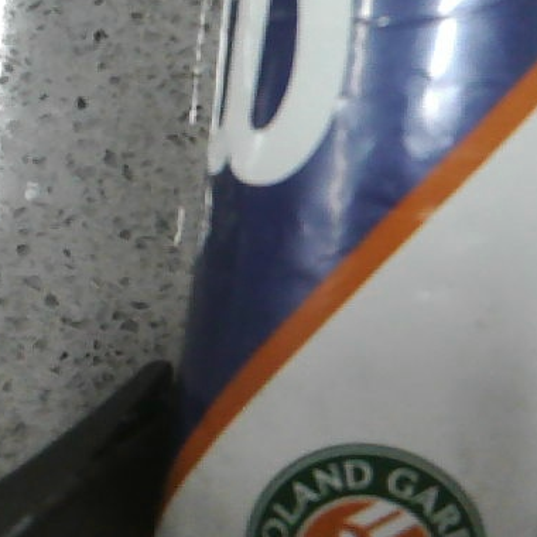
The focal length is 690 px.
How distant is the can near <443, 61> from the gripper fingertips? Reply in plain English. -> From the fingertips, the distance to the can near <443, 61> comes to 65 millimetres.
